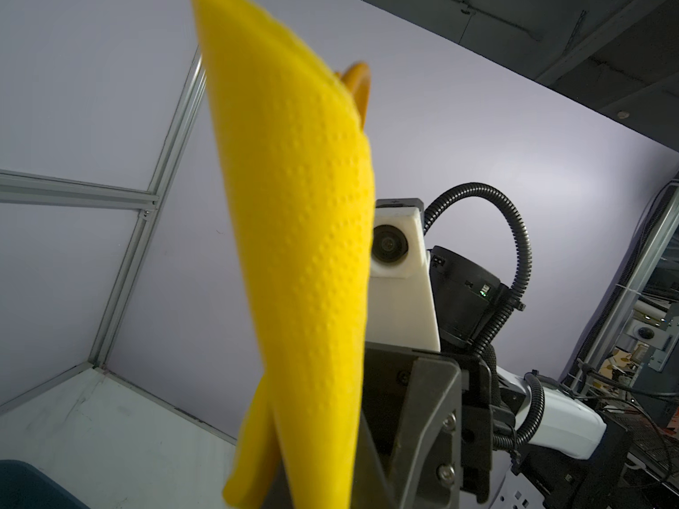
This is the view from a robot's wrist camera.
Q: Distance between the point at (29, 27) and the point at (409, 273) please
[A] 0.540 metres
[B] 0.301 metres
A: A
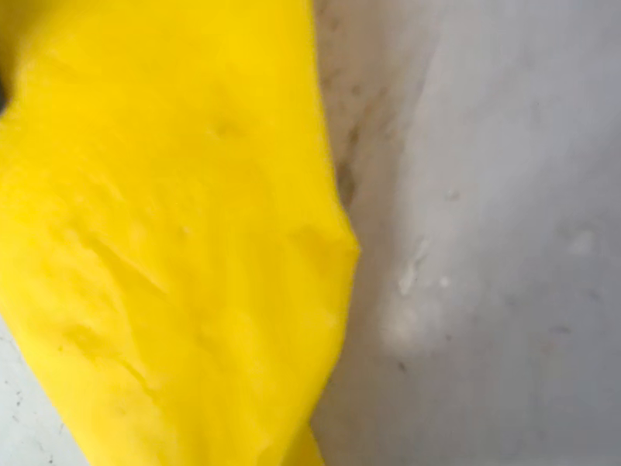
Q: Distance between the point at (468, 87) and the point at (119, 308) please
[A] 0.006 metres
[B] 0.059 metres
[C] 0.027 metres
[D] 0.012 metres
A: B
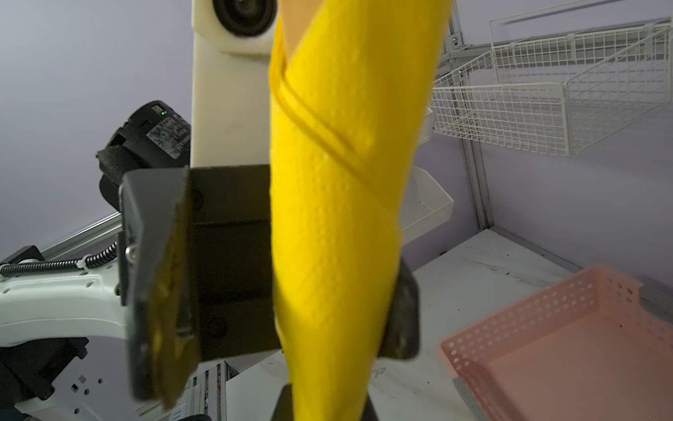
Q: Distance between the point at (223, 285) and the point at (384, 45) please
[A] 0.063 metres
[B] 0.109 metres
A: B
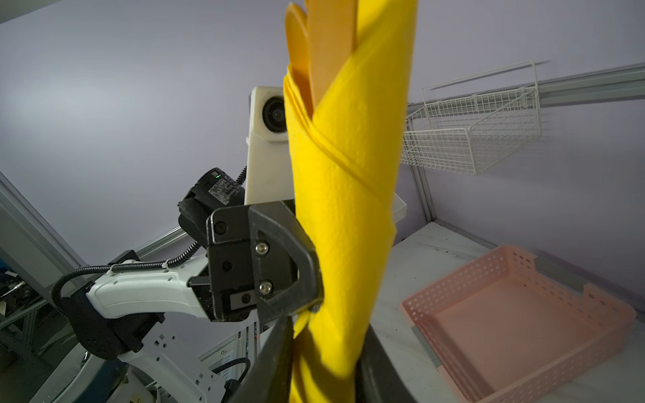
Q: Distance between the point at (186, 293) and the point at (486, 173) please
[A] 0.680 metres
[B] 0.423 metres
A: A
